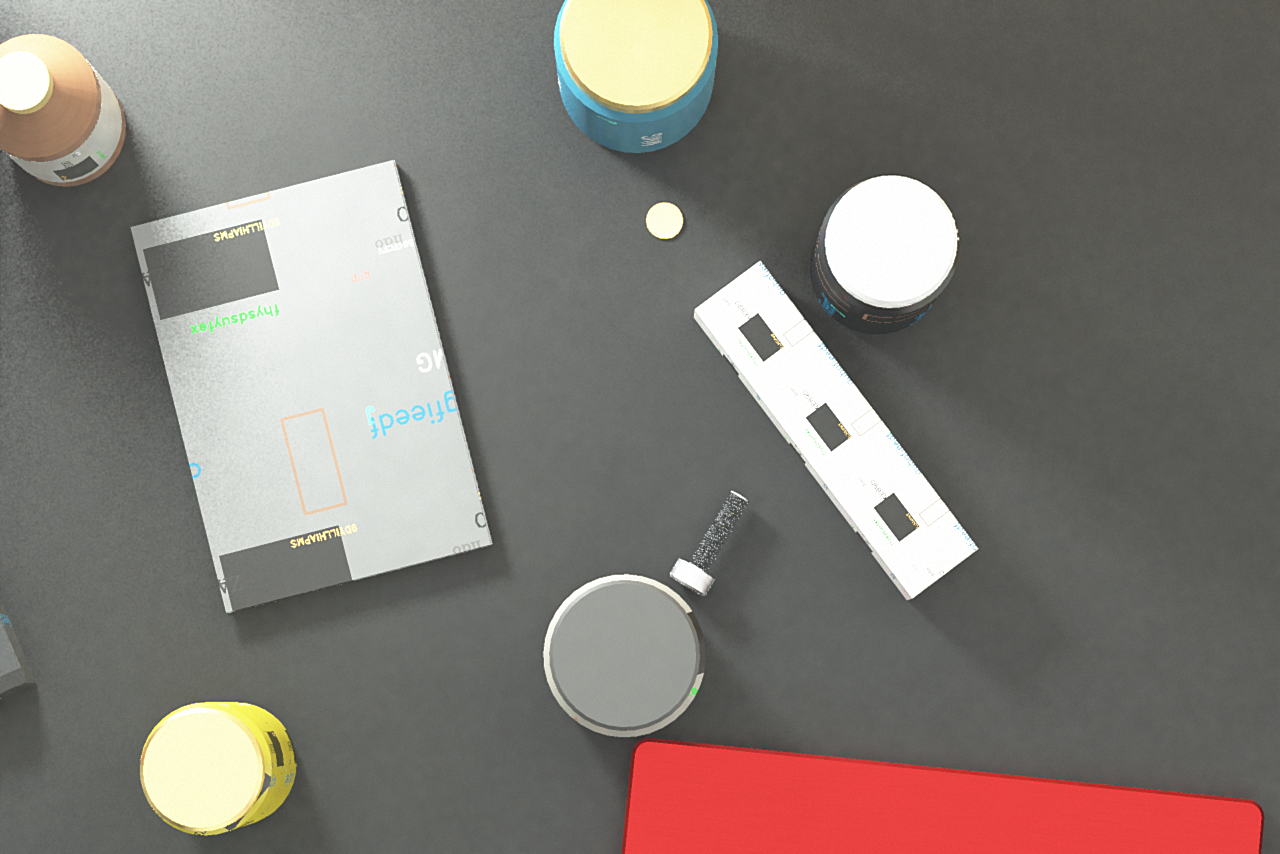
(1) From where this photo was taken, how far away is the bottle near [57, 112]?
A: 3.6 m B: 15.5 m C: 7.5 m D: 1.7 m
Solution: D
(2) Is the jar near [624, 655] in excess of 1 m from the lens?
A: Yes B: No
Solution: A
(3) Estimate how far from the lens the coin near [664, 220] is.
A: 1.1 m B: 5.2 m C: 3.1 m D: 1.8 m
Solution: D
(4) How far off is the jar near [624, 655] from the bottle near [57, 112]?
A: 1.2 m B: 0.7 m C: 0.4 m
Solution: C
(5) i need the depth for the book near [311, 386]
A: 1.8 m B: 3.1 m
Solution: A
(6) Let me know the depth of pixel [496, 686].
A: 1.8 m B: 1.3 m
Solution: A
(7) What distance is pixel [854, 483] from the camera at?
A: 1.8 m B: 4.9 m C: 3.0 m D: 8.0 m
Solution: A
